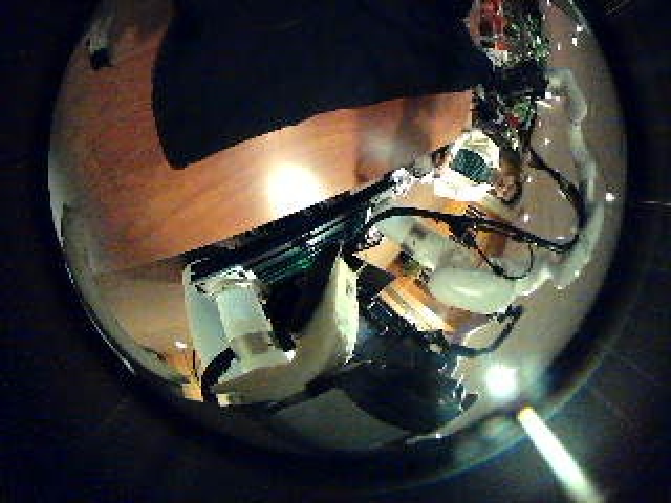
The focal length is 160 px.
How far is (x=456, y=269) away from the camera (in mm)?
253

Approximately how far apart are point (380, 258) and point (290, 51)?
3.73 m

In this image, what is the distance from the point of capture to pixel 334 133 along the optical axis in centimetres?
20.1

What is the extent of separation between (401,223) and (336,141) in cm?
32.6

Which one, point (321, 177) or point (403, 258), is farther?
point (403, 258)

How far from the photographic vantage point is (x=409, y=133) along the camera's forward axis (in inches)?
12.43

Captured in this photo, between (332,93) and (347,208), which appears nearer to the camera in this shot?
(332,93)

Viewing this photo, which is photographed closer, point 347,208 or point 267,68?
point 267,68

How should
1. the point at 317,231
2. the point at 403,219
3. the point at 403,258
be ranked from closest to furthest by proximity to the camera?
1. the point at 317,231
2. the point at 403,219
3. the point at 403,258

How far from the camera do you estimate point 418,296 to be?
337.3 centimetres

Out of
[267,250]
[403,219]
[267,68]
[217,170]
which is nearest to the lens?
[267,68]

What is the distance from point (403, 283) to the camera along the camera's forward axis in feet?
12.31

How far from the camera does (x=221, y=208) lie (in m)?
0.15

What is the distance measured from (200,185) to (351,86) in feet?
0.63

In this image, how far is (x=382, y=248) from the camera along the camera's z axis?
282.7cm

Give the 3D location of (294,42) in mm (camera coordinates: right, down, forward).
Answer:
(-37, -108, 109)

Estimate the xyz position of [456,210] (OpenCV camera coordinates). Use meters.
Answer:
(3.771, 1.306, 4.236)

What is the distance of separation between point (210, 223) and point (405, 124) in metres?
0.35

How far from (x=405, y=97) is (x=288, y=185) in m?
0.24

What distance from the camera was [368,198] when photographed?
16.51 inches

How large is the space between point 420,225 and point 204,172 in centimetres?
46.9

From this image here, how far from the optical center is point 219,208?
14.7 centimetres

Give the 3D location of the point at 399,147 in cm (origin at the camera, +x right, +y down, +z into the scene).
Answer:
(12.6, -4.5, 31.2)
